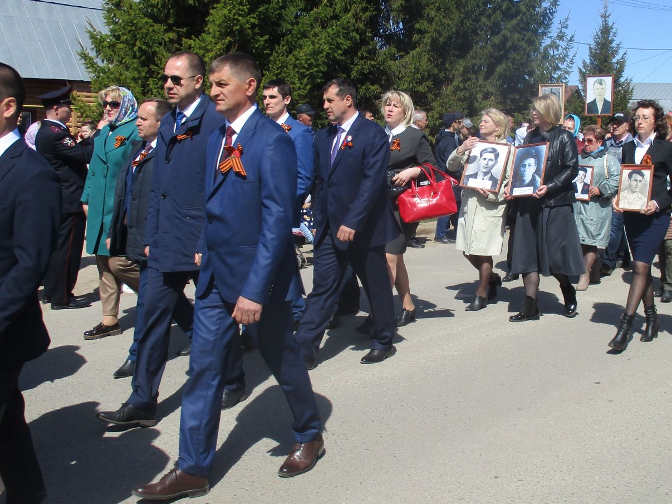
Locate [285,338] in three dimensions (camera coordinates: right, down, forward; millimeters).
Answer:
(-244, 426, 3851)

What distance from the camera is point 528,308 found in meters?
7.00

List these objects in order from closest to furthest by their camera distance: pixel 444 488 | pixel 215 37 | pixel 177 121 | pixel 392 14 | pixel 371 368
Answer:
pixel 444 488 → pixel 177 121 → pixel 371 368 → pixel 215 37 → pixel 392 14

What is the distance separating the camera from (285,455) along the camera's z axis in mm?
4234

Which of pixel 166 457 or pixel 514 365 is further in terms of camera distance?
pixel 514 365

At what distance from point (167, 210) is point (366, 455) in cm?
178

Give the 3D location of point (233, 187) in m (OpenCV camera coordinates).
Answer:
(-0.48, -0.30, 3.62)

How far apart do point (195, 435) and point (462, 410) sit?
183 cm

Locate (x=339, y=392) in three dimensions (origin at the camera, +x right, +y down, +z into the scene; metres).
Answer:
(0.03, 0.93, 5.15)

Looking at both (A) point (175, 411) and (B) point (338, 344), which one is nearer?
(A) point (175, 411)

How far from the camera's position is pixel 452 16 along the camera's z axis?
18.6 metres

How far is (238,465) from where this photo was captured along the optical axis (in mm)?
4121

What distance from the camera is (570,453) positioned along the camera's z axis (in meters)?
4.13

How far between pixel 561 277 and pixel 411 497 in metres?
3.90

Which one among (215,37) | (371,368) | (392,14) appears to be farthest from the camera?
(392,14)

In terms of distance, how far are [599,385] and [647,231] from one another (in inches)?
58.0

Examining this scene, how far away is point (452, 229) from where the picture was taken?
44.6ft

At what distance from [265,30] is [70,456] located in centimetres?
882

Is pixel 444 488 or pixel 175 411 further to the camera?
pixel 175 411

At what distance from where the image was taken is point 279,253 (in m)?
3.52

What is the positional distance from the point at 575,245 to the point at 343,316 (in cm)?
227

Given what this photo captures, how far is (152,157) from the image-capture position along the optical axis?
5.31m

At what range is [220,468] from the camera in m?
4.10
